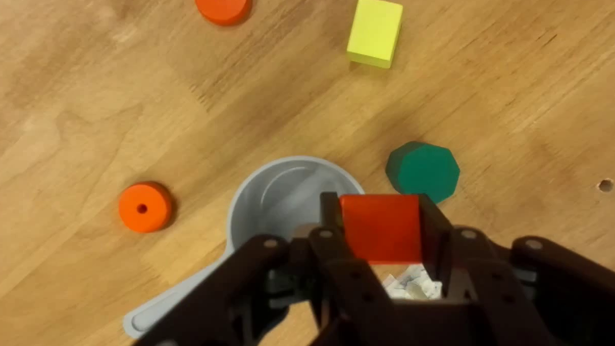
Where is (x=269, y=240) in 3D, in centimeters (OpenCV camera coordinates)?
(-1.2, 2.1, 11.8)

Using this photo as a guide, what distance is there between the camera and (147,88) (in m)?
0.268

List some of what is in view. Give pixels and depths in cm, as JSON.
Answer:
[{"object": "yellow block", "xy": [375, 30], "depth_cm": 23.3}, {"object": "green block", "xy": [429, 173], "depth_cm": 23.2}, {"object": "orange block", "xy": [381, 233], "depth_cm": 15.5}]

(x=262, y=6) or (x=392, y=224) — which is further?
(x=262, y=6)

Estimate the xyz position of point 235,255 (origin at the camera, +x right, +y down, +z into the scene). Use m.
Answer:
(-0.022, 0.025, 0.112)

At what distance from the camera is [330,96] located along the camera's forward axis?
26.6cm

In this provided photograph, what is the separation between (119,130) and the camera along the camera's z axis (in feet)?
0.893

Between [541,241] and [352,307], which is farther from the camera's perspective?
[541,241]

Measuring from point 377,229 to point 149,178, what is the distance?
0.625ft

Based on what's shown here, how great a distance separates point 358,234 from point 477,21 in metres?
0.192

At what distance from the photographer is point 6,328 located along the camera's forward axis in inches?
11.53

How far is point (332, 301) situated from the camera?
9.2 centimetres

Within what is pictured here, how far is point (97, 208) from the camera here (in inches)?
11.00

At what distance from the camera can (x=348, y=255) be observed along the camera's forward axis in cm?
11.4

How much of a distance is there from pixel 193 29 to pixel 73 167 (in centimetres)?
13.5

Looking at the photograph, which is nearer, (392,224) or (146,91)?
(392,224)

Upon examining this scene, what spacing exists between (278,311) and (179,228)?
182 millimetres

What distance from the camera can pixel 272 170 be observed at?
0.761 ft
